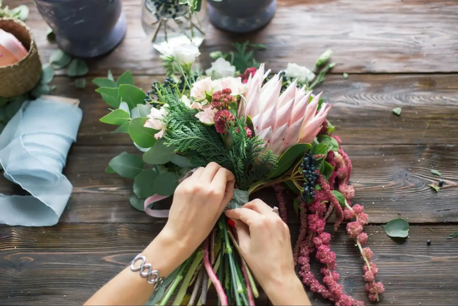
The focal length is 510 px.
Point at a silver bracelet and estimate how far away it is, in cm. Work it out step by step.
Position in the image: (148, 273)
Endpoints: (133, 258), (160, 284)
Apparent size = √((160 - 133)² + (284 - 258)²) = 37 px
Physical size ≈ 5.1 cm
Distance from the camera = focal length · physical size / apparent size = 510 · 5.1 / 37 = 70.3 cm
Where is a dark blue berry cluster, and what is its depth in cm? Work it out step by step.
Position in the image: (308, 176)
Endpoints: (306, 201), (309, 151)
Apparent size = √((309 - 306)² + (201 - 151)²) = 50 px
Physical size ≈ 7.8 cm
Distance from the camera = focal length · physical size / apparent size = 510 · 7.8 / 50 = 79.6 cm
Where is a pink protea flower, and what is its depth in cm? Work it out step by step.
Position in the image: (281, 112)
Endpoints: (246, 88), (315, 135)
Apparent size = √((315 - 246)² + (135 - 88)²) = 83 px
Physical size ≈ 12.3 cm
Distance from the camera = focal length · physical size / apparent size = 510 · 12.3 / 83 = 75.6 cm
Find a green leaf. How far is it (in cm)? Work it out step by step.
Position in the image: (290, 158)
Endpoints: (270, 177), (309, 143)
Apparent size = √((309 - 270)² + (177 - 143)²) = 52 px
Physical size ≈ 8.0 cm
Distance from the camera = focal length · physical size / apparent size = 510 · 8.0 / 52 = 78.5 cm
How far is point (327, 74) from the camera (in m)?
1.00
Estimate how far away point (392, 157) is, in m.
0.93
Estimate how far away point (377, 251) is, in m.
0.86
